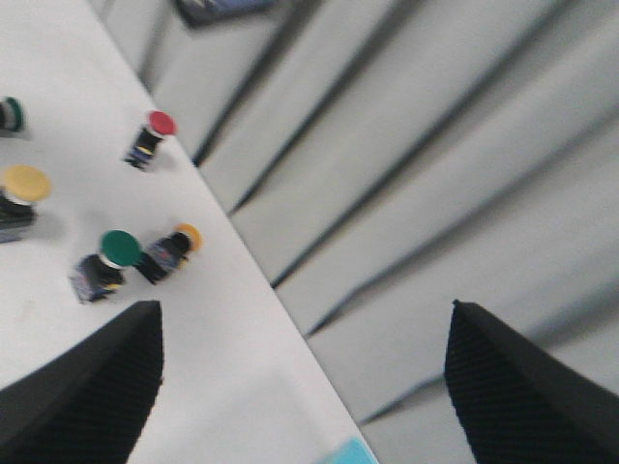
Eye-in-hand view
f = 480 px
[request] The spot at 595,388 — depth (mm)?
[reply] ~78 mm
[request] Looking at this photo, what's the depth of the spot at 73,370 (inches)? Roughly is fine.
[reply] ~3 in
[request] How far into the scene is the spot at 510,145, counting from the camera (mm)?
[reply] ~455 mm
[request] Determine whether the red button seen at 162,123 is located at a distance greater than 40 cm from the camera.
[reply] yes
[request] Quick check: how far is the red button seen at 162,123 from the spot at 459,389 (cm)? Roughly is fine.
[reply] ~56 cm
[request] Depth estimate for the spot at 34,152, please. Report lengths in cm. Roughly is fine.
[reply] ~54 cm
